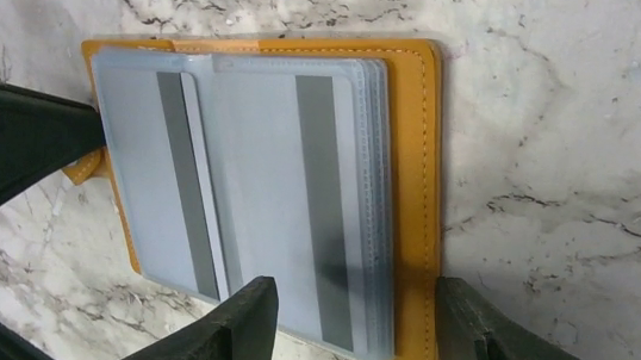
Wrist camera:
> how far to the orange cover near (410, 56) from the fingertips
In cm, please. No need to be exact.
6 centimetres.
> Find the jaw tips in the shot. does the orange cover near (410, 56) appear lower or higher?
Higher.
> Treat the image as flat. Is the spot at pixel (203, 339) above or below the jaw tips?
Below.
